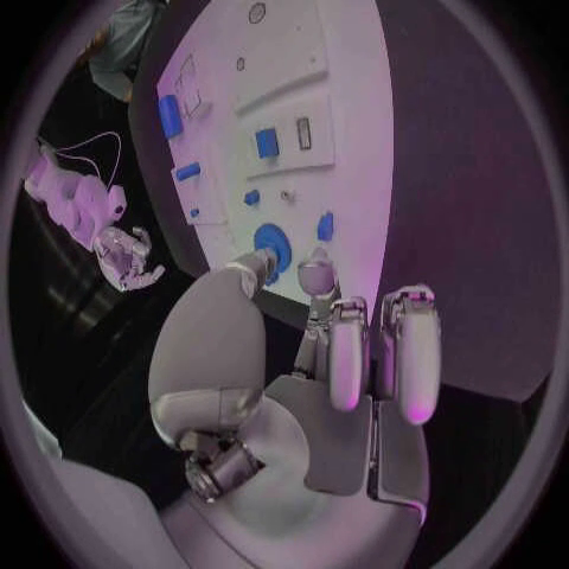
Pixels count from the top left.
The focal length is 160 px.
**Question:** how far away is pixel [298, 222] from the camera in this shot
**Answer:** About 18.1 cm

**Question:** Which is the closer of the two, pixel [411, 232] or pixel [255, 181]?
**Answer:** Pixel [411, 232]

**Question:** Which would the camera see as farther away: pixel [212, 234] or pixel [234, 126]?
**Answer:** Pixel [212, 234]

**Question:** What's the distance from my viewpoint to pixel [251, 122]?
**Answer:** About 13.8 cm

